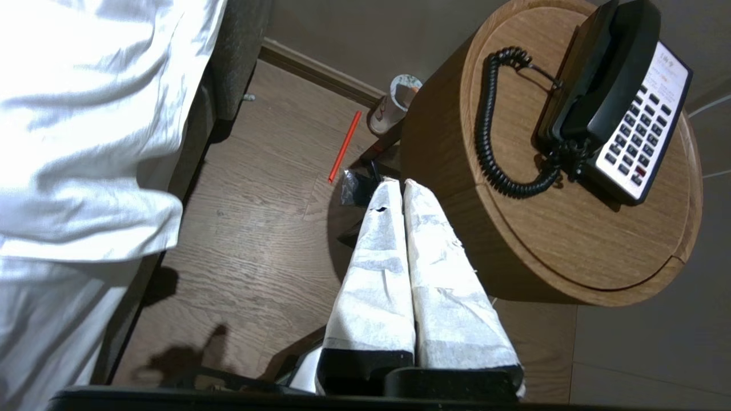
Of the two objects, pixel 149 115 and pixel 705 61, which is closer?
pixel 149 115

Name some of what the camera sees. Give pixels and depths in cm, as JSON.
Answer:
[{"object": "cup", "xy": [392, 105], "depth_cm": 90.4}, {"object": "handset", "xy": [611, 74], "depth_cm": 40.4}, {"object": "red straw", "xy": [344, 146], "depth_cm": 102.7}]

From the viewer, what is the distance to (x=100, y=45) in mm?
276

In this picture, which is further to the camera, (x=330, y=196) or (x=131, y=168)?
(x=330, y=196)

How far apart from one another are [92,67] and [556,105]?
1.479ft

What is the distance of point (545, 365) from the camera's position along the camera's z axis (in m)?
1.080

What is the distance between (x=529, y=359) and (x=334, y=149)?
0.818 meters

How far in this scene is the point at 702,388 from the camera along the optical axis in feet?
2.631

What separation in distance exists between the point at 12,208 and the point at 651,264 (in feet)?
2.148

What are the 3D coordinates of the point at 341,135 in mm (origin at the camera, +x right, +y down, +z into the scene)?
(-79, -210, 1028)

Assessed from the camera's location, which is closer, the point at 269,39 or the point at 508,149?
the point at 508,149

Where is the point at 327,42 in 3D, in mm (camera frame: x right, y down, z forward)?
(-100, -400, 876)

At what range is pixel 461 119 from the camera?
39.8 cm

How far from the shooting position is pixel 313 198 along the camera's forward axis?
3.163 ft

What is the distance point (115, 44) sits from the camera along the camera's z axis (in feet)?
0.936

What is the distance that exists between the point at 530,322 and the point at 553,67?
826mm

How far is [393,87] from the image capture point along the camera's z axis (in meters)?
0.898

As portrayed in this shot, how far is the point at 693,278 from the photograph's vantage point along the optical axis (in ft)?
2.910
